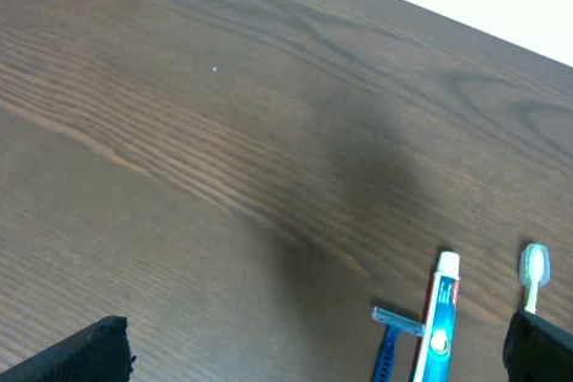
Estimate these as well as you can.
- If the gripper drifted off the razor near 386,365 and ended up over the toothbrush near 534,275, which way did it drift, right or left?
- right
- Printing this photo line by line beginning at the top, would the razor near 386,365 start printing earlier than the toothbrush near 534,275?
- no
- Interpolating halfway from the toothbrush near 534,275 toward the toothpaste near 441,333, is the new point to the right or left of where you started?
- left
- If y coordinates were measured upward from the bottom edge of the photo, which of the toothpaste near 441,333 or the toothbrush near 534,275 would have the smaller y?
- the toothpaste
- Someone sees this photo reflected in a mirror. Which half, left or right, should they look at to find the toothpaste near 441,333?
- left
